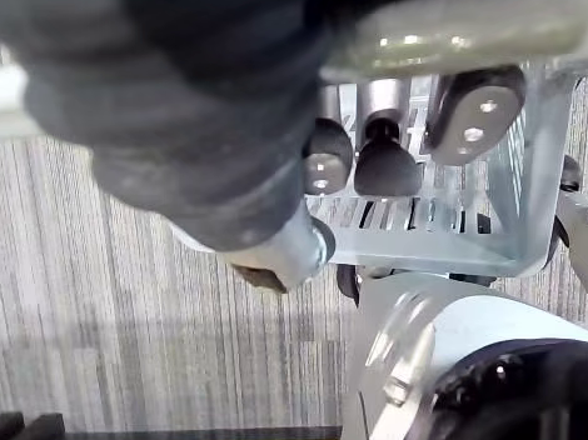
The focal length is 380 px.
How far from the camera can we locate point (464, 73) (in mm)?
69

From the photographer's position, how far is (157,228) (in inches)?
28.31

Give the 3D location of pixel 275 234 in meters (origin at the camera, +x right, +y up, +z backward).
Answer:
(-0.004, -0.003, -0.086)

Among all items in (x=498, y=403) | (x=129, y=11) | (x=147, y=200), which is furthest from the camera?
(x=498, y=403)

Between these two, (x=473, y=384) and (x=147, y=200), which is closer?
(x=147, y=200)

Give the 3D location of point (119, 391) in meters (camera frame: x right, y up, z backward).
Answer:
(-0.355, -0.351, -0.794)

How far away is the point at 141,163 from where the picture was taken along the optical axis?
0.06 metres

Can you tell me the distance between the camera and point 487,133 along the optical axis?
0.08 meters

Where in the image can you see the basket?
[447,206]

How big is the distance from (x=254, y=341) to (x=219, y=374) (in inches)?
3.98

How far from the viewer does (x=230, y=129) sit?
0.198 ft

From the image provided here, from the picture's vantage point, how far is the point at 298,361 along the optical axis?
746 millimetres

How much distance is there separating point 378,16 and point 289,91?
19 millimetres

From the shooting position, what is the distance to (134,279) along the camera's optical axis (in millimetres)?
743

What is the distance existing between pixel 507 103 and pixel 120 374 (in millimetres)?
880

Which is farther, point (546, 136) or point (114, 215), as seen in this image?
point (114, 215)

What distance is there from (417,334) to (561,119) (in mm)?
88

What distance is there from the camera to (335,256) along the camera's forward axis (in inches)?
7.91
